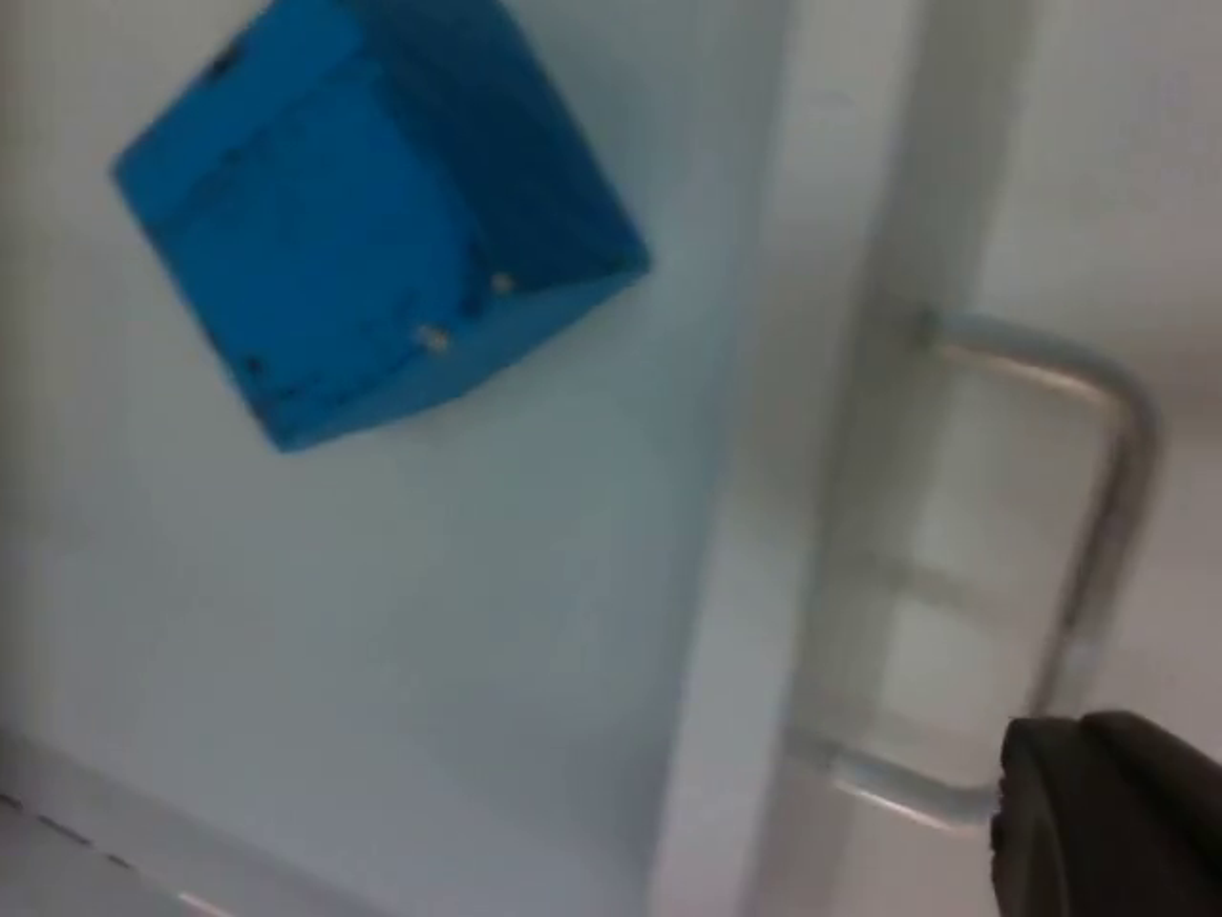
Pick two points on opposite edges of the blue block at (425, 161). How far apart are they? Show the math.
Actual span ~ 7.1 cm
Endpoints: (189, 305), (553, 84)
Span in the image = sqrt((553 - 189)**2 + (305 - 84)**2) = 426 px
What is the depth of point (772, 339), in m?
0.14
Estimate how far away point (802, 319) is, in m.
0.13
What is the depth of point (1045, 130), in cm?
16.6
